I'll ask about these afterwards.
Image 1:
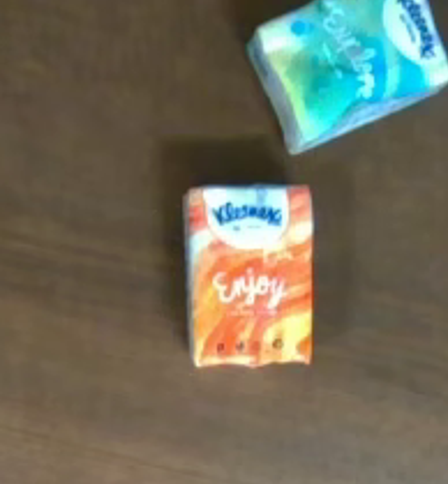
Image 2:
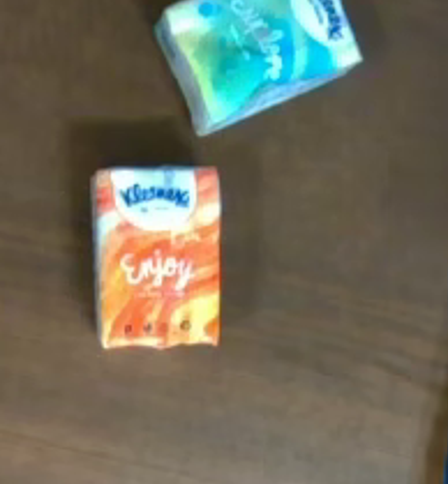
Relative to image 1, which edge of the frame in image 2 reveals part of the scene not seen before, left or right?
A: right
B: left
A
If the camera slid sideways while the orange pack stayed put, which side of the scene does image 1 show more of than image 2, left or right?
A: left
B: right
A
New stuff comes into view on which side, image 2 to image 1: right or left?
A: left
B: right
A
